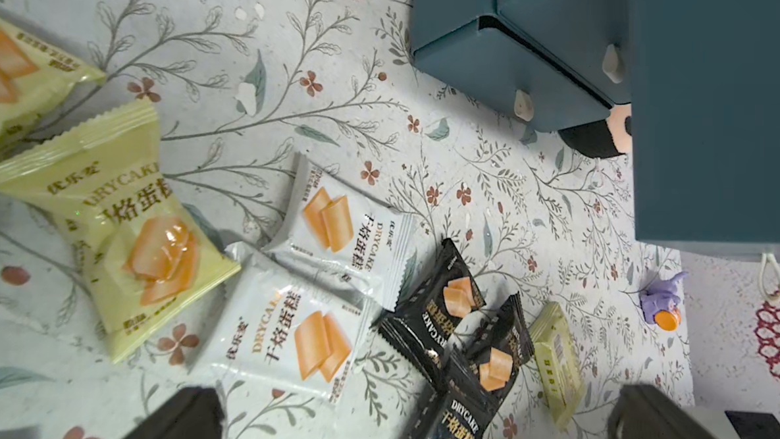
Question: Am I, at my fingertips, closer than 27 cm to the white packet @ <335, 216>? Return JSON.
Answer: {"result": true}

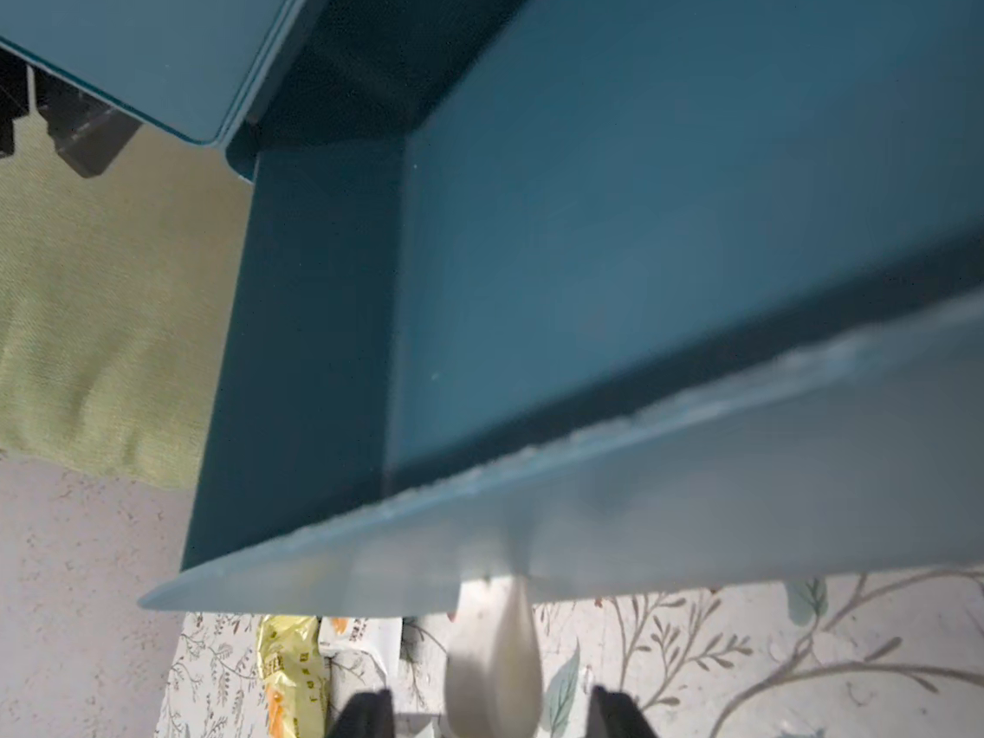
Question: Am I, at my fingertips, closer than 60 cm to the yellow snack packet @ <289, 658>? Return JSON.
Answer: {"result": true}

